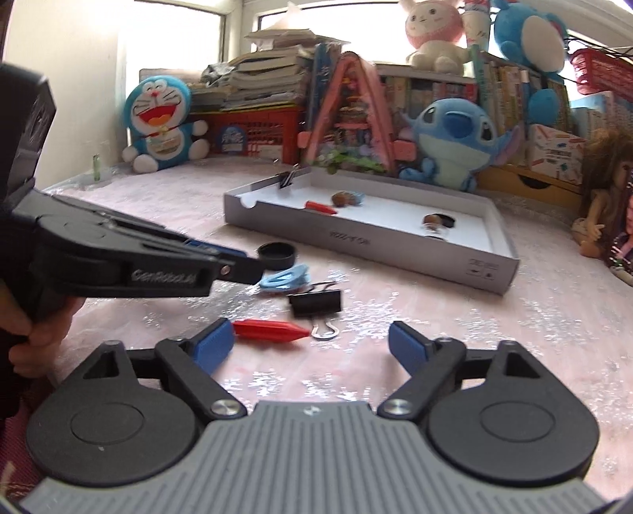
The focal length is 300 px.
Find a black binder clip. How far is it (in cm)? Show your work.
Location: (313, 304)
Edges: (298, 318), (341, 306)
Size in the image = √((341 - 298)² + (318 - 306)²) = 45 px
Physical size ≈ 3.0 cm
Depth = focal length · physical size / size in the image = 300 · 3.0 / 45 = 20.0 cm
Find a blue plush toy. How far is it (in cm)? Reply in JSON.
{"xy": [455, 134], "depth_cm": 38.7}
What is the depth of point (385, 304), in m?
0.206
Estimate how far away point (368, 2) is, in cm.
60.7
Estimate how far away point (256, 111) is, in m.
0.618
